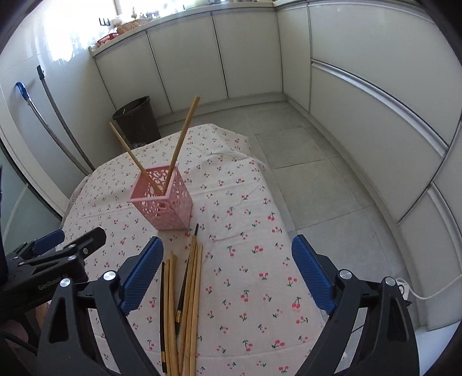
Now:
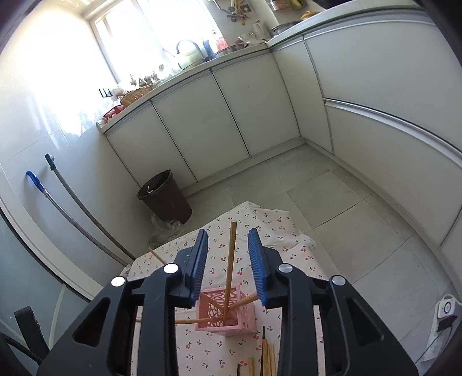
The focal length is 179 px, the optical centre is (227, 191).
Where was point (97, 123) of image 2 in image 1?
[89, 47]
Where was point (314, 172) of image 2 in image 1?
[286, 124]
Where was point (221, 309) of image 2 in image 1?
[157, 190]
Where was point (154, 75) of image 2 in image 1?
[156, 12]
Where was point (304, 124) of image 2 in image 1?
[289, 81]
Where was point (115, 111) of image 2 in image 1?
[109, 38]
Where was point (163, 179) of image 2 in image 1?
[140, 103]
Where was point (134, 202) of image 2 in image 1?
[108, 123]
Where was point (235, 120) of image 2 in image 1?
[222, 61]
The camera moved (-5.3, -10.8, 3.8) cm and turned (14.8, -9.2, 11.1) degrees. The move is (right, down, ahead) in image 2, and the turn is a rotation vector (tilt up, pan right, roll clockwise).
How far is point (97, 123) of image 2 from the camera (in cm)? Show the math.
Match in image 1: (89, 47)
Lens distortion: too large to triangulate
Depth: about 86.8 cm
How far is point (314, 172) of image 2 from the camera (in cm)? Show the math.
Match in image 1: (286, 124)
Lens distortion: too large to triangulate
Depth: about 92.4 cm
